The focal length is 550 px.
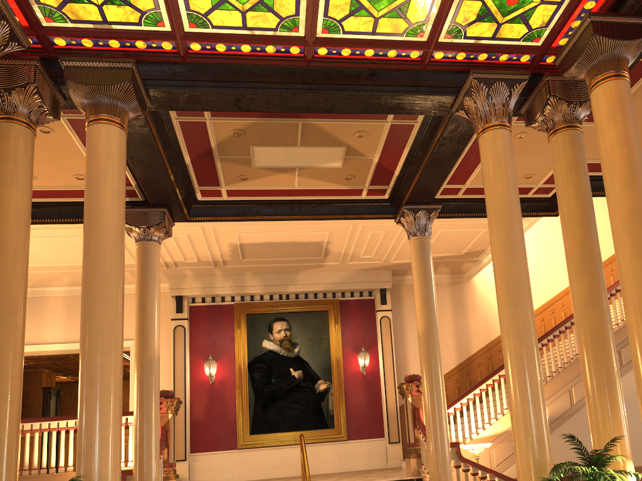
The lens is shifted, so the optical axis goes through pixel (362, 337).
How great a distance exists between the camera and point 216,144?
23.5 ft

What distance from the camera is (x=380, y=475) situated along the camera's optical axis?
10.6 m

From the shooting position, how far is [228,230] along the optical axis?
33.8 feet

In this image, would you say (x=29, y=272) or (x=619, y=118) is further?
(x=29, y=272)

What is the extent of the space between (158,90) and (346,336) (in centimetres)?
838

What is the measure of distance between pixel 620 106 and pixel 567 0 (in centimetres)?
119

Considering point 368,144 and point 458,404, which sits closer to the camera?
point 368,144

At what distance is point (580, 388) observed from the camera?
10.2m

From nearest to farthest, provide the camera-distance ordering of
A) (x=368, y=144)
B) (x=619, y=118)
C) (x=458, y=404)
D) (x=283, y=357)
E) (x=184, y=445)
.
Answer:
(x=619, y=118) < (x=368, y=144) < (x=458, y=404) < (x=184, y=445) < (x=283, y=357)

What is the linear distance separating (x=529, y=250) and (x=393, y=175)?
7.63m

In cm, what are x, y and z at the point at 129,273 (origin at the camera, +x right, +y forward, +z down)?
(-528, 1223, -144)

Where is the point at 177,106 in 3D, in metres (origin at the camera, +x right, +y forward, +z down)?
(-2.03, 5.85, -2.48)

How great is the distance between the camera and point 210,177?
803 cm

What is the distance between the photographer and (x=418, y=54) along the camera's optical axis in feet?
18.9

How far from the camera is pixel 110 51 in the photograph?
17.6 ft

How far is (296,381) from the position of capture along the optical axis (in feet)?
42.6

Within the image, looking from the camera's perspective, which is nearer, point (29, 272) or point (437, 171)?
point (437, 171)

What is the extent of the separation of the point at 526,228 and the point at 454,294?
3.56 m

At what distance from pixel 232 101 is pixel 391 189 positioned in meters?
3.57

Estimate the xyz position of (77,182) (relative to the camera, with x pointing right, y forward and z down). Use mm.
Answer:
(-4167, 7867, -2239)

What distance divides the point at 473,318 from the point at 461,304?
49 cm

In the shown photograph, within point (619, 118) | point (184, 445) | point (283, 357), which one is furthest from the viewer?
point (283, 357)

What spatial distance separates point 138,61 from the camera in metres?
5.47
